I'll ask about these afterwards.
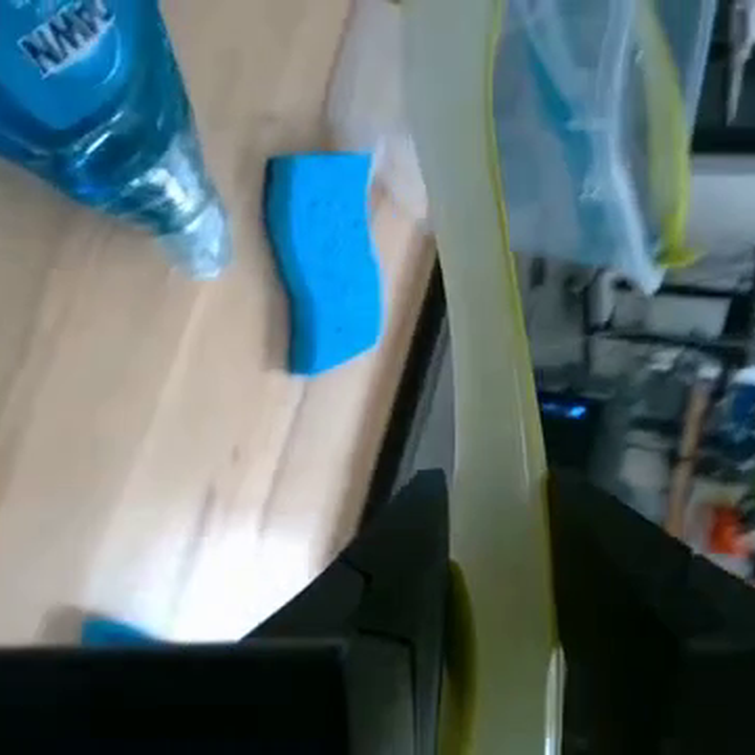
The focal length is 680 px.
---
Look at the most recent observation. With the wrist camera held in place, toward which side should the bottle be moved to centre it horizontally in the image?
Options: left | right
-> right
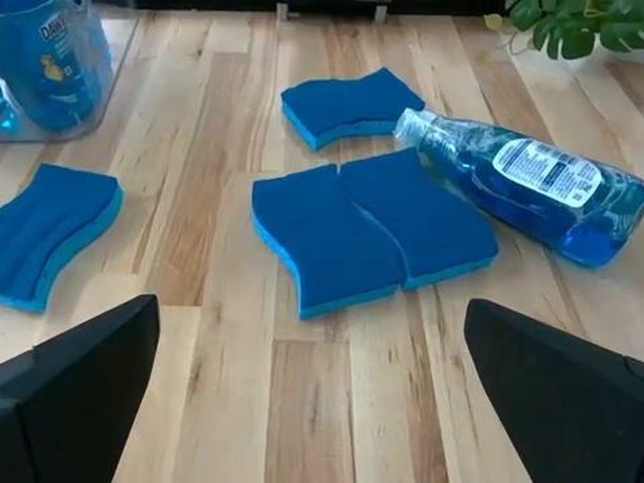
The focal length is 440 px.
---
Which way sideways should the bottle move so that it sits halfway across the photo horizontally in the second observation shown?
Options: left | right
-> left
